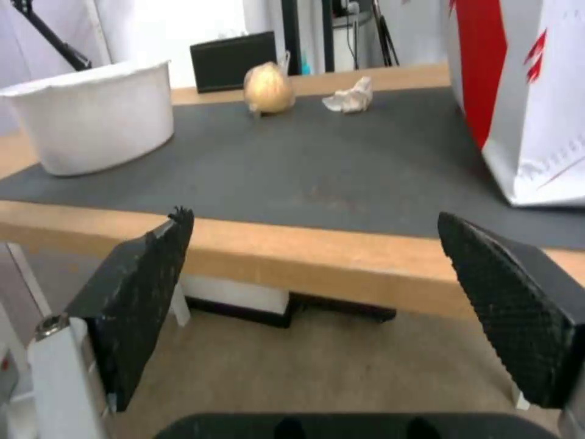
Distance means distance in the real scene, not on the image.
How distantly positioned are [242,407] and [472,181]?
0.989 meters

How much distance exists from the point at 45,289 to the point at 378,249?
3.971 feet

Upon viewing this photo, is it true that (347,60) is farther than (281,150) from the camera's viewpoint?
Yes

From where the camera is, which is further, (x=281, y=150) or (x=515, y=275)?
(x=281, y=150)

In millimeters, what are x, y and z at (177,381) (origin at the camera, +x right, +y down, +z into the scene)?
(-460, 489, 1155)

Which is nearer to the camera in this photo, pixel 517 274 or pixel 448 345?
pixel 517 274

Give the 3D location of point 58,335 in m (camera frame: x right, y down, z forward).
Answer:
(-0.053, 0.020, 0.066)

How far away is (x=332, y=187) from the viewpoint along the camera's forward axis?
303 mm

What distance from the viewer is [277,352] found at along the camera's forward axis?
3.890 feet

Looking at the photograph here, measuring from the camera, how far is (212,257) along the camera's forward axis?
0.849 feet

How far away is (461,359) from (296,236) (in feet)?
3.494

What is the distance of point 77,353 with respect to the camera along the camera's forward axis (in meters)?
0.064

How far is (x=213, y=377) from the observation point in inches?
45.05

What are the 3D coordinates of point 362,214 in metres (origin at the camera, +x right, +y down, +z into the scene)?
(0.060, -0.001, 0.259)

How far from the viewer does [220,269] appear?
0.850 feet

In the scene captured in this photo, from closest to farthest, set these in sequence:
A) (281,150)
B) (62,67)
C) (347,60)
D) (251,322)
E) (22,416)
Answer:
(22,416)
(281,150)
(62,67)
(251,322)
(347,60)

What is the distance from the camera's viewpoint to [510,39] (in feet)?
0.678

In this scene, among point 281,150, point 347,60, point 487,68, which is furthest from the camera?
point 347,60

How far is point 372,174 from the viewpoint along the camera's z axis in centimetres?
31.1

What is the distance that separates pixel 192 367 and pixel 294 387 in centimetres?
43.0

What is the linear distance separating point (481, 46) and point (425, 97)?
0.261 metres

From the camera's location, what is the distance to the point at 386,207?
10.36 inches

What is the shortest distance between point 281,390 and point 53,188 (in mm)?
871
